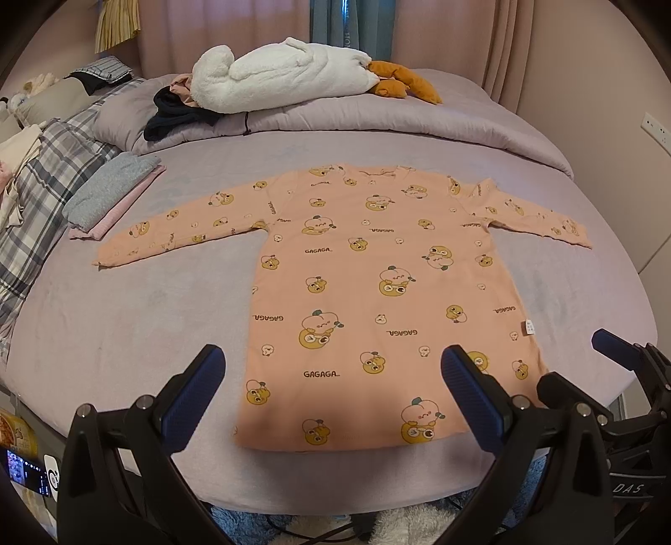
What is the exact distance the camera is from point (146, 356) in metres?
0.23

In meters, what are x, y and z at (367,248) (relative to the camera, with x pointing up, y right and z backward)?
(0.033, 0.044, -0.349)

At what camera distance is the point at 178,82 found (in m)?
0.44

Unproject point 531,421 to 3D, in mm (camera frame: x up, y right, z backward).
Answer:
(-47, 62, -53)

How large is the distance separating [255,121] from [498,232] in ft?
2.17

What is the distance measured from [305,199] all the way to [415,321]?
0.868 ft

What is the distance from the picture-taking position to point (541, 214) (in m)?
0.45

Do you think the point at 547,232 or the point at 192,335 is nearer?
the point at 192,335

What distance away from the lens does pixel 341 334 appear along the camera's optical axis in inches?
10.55

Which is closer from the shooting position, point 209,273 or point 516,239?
point 209,273

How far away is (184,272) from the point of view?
311 mm

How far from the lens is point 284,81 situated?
0.51 meters

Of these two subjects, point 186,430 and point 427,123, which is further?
point 427,123

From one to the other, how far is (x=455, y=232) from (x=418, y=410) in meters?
0.28

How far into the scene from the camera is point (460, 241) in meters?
0.37

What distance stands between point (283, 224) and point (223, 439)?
29.7cm

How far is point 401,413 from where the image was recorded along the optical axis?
0.703 feet
